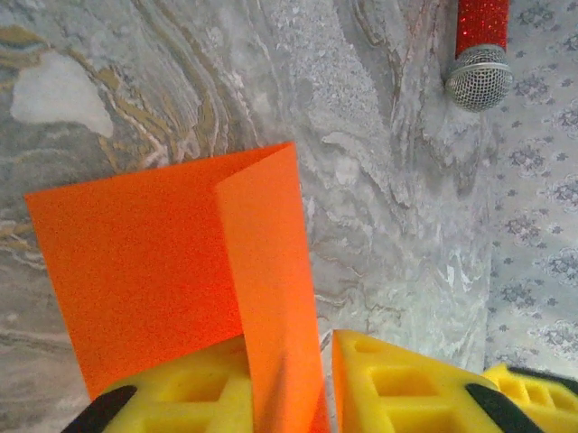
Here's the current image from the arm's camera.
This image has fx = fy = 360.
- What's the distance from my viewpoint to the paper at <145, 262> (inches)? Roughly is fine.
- 4 in or so.
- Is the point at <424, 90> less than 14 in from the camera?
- Yes
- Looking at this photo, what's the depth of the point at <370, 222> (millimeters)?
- Close to 213 mm.
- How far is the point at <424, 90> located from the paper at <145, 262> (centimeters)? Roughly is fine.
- About 25 cm.
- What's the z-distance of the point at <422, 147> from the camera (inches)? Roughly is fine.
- Around 11 in.
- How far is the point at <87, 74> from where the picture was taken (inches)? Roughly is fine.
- The point at <87, 74> sits about 3 in away.
